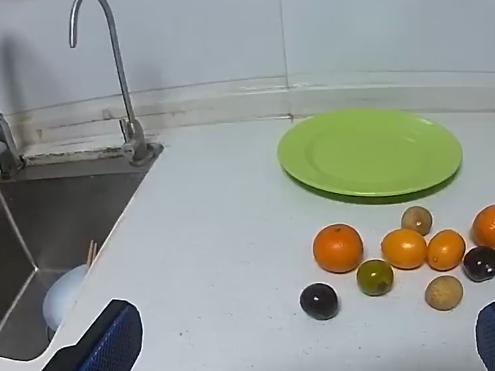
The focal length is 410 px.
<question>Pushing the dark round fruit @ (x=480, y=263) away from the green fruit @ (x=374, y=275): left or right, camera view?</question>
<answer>right</answer>
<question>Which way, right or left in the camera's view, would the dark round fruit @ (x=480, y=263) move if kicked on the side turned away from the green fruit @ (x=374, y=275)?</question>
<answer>left</answer>
